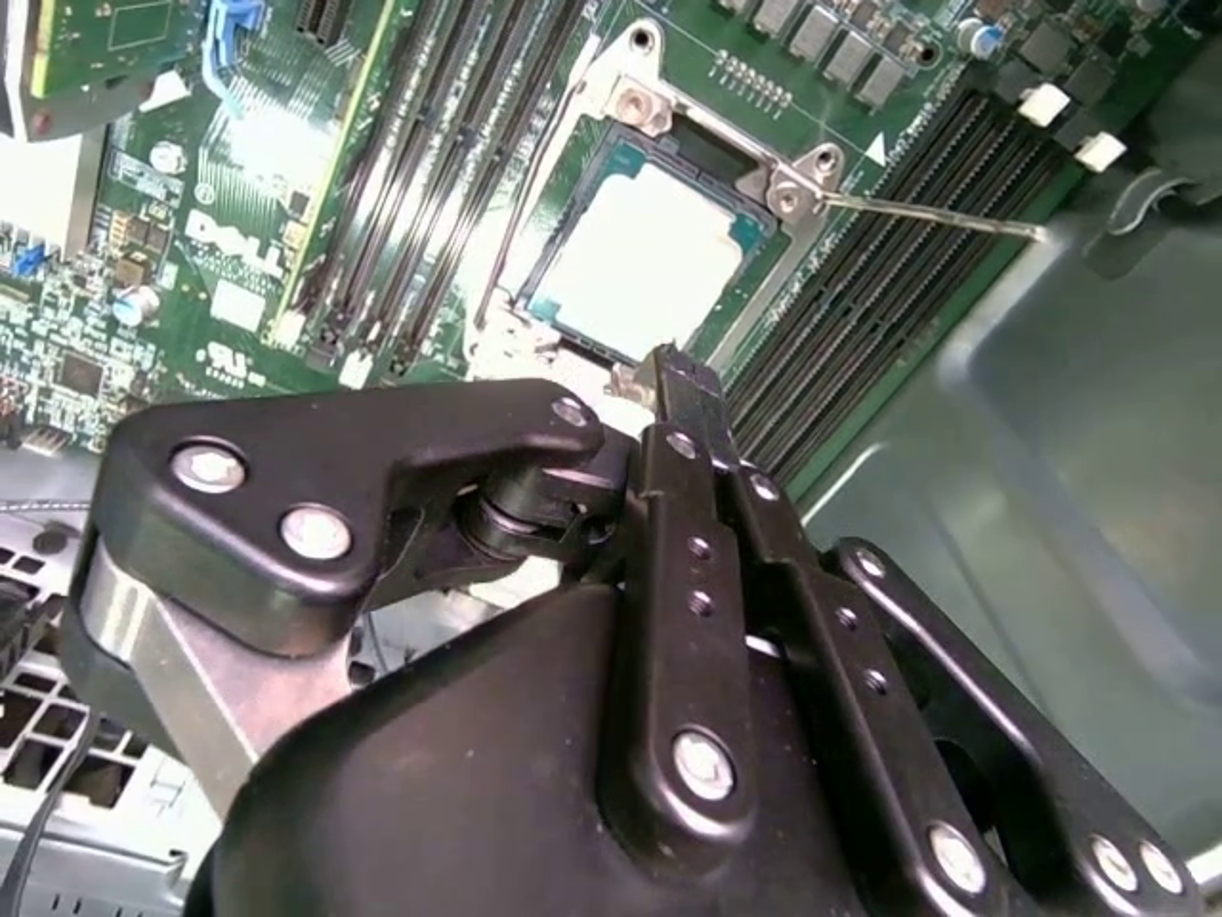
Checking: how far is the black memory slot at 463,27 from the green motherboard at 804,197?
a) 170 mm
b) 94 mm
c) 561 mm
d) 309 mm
b) 94 mm
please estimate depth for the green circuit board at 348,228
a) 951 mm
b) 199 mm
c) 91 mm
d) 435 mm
b) 199 mm
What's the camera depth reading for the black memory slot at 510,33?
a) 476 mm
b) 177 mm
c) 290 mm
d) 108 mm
b) 177 mm
